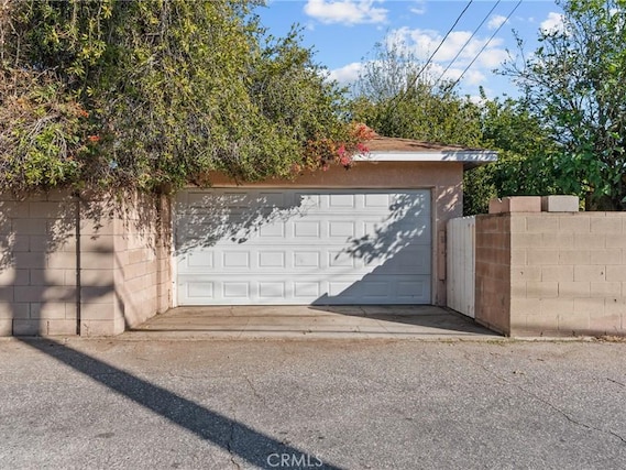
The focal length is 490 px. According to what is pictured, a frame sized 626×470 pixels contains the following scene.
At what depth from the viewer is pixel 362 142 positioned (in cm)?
868

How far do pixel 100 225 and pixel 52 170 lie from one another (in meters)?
1.18

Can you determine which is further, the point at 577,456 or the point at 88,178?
the point at 88,178

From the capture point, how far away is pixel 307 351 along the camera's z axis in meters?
6.15

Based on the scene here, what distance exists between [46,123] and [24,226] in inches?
67.8

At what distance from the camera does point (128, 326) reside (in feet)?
23.6

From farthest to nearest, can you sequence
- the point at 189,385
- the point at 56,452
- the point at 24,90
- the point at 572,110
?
the point at 572,110, the point at 24,90, the point at 189,385, the point at 56,452

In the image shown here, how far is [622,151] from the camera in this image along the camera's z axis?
7.85 metres

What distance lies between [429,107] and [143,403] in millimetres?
15420

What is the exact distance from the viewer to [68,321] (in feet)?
22.1

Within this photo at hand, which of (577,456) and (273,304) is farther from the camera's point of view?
(273,304)

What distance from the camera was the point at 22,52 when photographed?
19.5 feet

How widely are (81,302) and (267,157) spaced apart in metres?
3.31

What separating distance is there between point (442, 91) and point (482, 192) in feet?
26.6

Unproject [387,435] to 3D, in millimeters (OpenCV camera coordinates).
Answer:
(574, 1540, 3809)

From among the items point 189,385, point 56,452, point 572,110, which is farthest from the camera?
point 572,110

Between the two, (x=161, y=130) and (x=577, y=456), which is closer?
(x=577, y=456)

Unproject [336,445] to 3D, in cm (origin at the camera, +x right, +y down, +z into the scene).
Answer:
(17, 155, 364)

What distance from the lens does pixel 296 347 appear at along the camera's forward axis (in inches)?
250

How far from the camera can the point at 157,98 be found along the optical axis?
5.81 metres

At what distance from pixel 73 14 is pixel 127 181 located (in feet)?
7.09

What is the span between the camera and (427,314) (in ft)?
28.0

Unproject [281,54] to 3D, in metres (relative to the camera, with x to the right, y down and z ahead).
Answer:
(-0.51, -2.86, 7.81)
